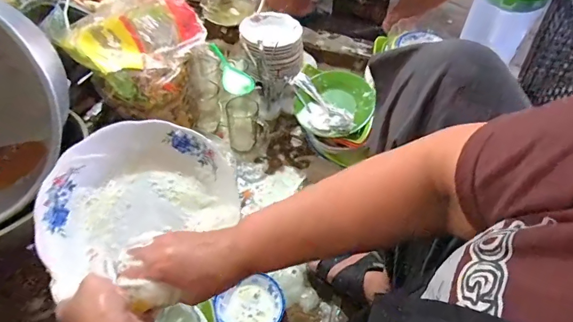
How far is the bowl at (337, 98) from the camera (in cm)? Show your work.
Endpoints: (293, 105), (375, 105)
True size ≈ 17.7 cm
Size in the image = 375 - 293 = 82 px
Focal length ≈ 400 px
Distance from the camera = focal length · true size / size in the image = 400 · 17.7 / 82 = 86.3 cm
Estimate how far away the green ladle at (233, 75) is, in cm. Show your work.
Endpoints: (208, 45), (255, 88)
True size ≈ 15.0 cm
Size in the image = √((255 - 208)² + (88 - 45)²) = 64 px
Distance from the camera = focal length · true size / size in the image = 400 · 15.0 / 64 = 93.8 cm
